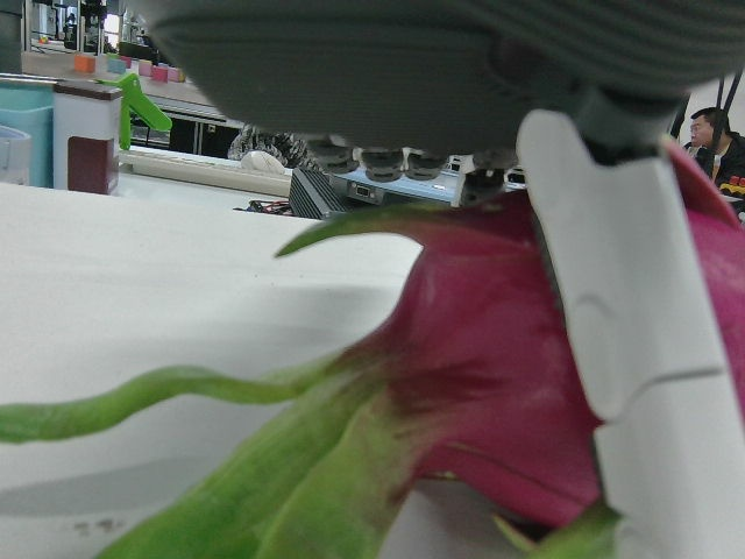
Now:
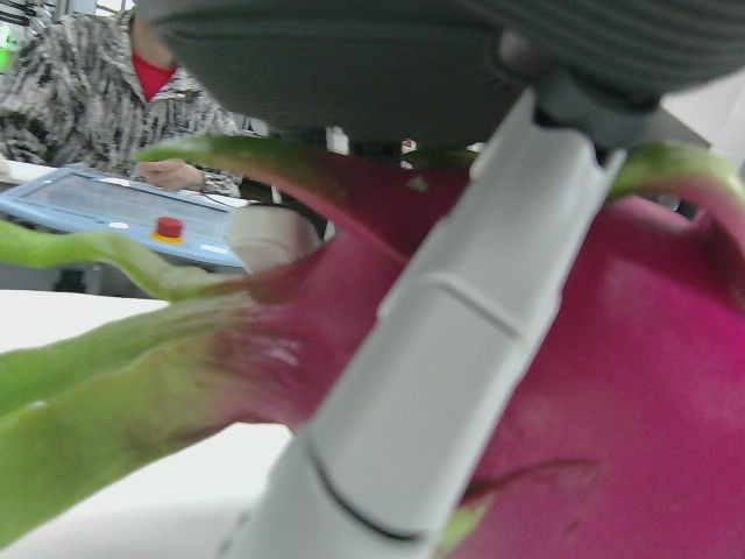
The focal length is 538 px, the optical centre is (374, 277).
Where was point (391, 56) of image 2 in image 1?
moved
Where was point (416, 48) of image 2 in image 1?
moved
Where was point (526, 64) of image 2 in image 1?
on the gripper
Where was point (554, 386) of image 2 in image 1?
out of view
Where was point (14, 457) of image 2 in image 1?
out of view
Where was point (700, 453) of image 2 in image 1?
out of view
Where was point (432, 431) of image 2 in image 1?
out of view
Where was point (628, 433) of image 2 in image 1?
out of view
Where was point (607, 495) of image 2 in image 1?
out of view
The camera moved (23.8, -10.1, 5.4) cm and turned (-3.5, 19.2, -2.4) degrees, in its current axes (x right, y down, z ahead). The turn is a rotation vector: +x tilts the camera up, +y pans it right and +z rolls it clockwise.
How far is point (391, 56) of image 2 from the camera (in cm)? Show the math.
In image 1: it moved, so can't triangulate
Depth by eye ≈ 9.7 cm
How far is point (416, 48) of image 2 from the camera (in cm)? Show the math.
In image 1: it moved, so can't triangulate
Depth by eye ≈ 9.4 cm
